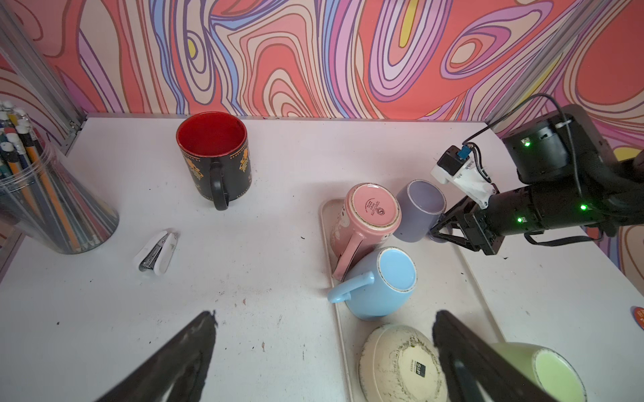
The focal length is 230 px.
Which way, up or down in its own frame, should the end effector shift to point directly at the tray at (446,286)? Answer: Down.
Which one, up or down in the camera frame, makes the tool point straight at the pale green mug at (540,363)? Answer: Down.
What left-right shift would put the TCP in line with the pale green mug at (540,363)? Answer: Right by 251 millimetres.
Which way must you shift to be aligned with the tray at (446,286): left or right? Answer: Right.
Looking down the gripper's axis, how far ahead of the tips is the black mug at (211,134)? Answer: Around 356 millimetres.
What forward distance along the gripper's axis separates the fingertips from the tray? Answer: Around 230 millimetres.
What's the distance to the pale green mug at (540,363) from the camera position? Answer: Around 259 millimetres.
